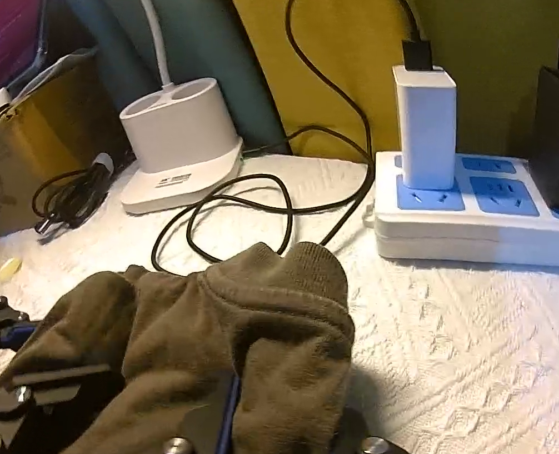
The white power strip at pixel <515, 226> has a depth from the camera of 0.13 m.
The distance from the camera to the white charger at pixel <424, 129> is 0.14 m.
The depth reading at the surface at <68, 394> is 0.11 m.
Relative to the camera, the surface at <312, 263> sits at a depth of 0.11 m.
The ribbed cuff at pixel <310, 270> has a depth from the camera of 0.10 m.
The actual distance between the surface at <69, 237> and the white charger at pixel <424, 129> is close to 0.28 m.
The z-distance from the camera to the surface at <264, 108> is 0.27 m.
